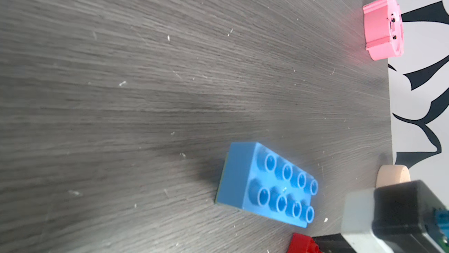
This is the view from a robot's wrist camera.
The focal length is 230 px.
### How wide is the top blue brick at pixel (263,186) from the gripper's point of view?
31 mm

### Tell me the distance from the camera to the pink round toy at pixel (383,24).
420 mm

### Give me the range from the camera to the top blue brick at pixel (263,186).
117 mm

